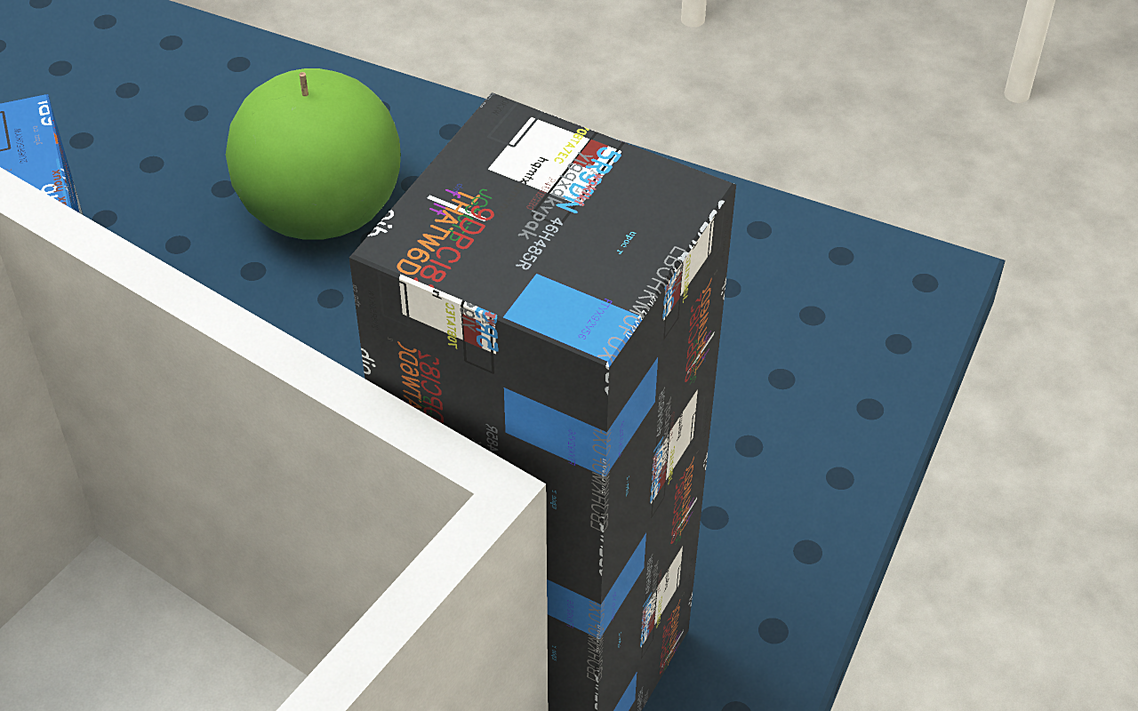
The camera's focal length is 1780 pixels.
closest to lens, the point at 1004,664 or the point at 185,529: The point at 185,529
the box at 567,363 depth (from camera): 16.3 inches
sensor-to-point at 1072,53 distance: 80.4 inches
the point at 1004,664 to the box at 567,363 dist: 47.3 inches
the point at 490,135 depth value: 18.0 inches
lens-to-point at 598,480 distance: 17.4 inches
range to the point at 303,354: 18.4 inches
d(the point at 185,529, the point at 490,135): 7.6 inches
